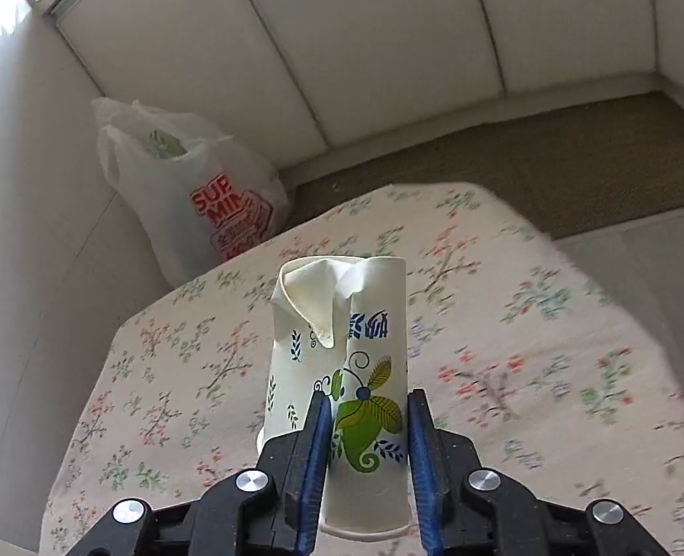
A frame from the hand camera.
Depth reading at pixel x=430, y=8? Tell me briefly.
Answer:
The photo places pixel x=430, y=8 at a depth of 0.639 metres.
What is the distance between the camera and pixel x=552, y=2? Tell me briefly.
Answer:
Judging by eye, pixel x=552, y=2 is 0.590 metres from the camera.
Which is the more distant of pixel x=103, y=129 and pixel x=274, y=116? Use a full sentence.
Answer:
Of pixel x=103, y=129 and pixel x=274, y=116, the one farther from the camera is pixel x=274, y=116.
